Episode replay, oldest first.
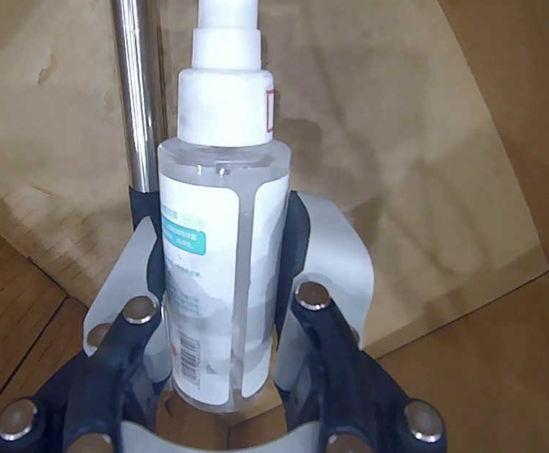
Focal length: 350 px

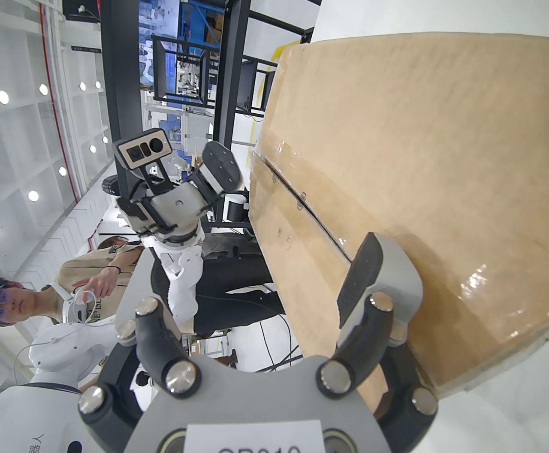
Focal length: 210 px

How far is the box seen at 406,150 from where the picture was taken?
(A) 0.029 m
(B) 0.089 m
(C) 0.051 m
(B)
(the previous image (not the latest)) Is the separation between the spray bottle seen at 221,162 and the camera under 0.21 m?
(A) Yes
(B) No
(A)
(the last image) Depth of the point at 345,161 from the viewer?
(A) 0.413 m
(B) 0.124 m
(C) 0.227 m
(B)
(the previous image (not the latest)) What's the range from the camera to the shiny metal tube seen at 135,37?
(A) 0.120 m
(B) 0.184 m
(A)
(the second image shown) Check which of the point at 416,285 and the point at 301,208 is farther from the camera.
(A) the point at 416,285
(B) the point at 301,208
(B)
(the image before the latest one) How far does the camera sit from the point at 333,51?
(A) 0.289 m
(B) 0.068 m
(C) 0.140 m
(C)
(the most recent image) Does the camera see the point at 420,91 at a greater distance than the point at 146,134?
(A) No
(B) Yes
(A)
